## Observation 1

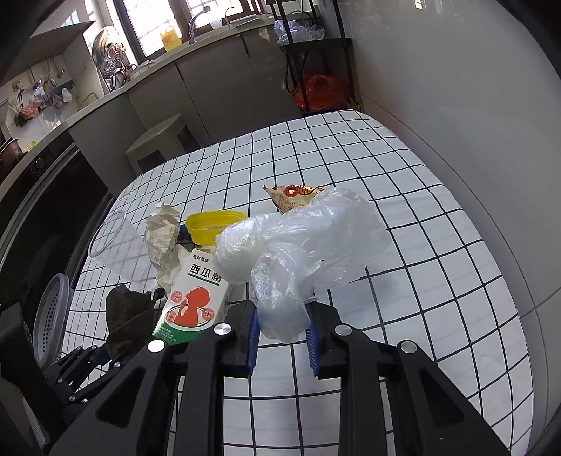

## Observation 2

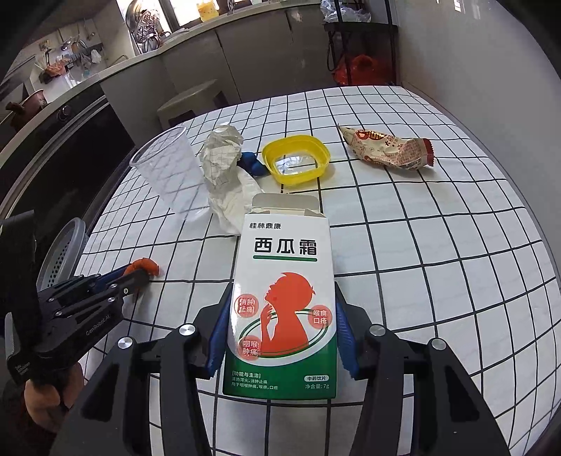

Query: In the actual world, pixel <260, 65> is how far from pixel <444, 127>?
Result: 98.5 centimetres
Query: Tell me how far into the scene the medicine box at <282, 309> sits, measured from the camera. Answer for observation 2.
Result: 9.5 centimetres
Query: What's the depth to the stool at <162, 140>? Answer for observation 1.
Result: 75.2 centimetres
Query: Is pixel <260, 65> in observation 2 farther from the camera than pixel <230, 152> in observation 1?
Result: yep
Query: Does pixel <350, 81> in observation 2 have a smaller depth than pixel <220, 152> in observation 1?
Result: nope
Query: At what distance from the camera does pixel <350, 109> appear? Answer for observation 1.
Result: 40.2 centimetres
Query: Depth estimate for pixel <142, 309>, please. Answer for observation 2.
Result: 17.7 centimetres
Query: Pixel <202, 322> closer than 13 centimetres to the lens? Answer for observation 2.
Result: yep
